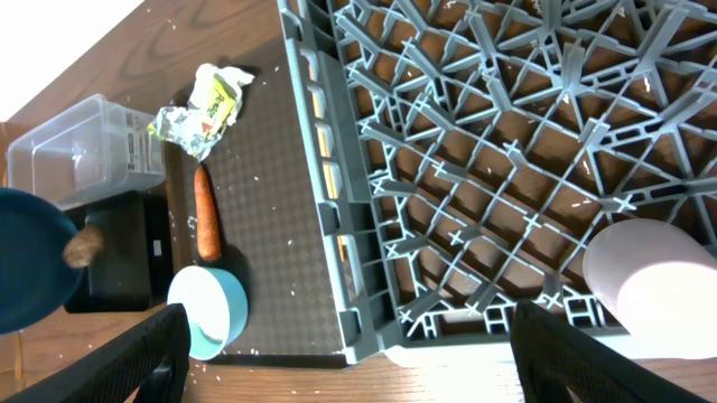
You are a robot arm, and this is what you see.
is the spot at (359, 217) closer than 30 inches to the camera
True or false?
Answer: true
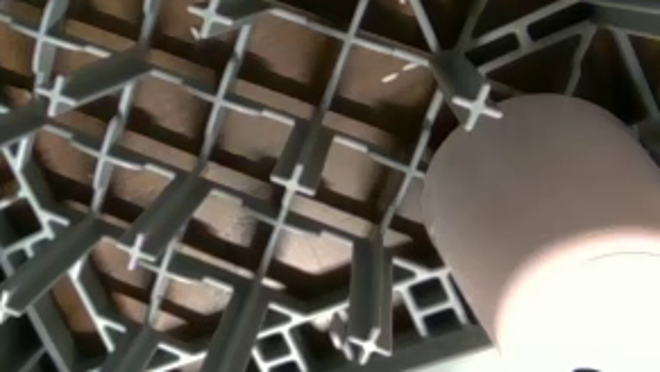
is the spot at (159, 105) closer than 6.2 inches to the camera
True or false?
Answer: false
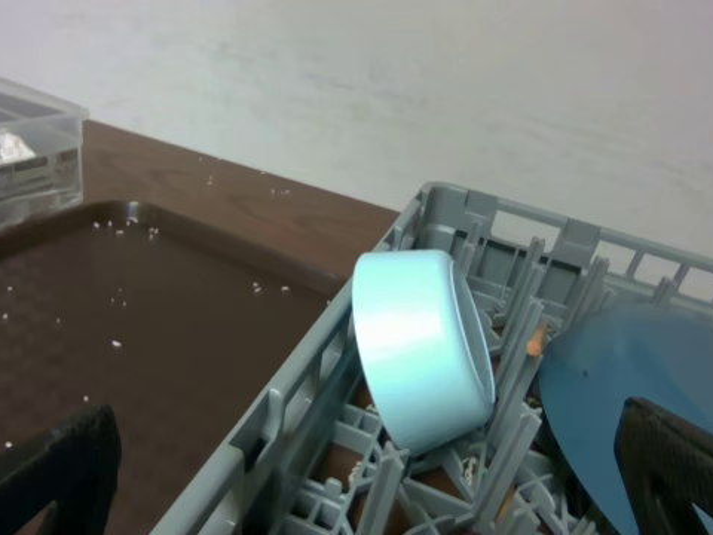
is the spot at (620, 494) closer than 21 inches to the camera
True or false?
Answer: true
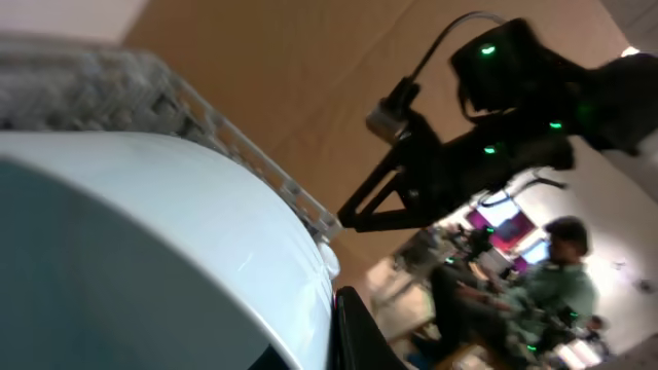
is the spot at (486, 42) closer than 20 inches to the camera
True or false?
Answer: true
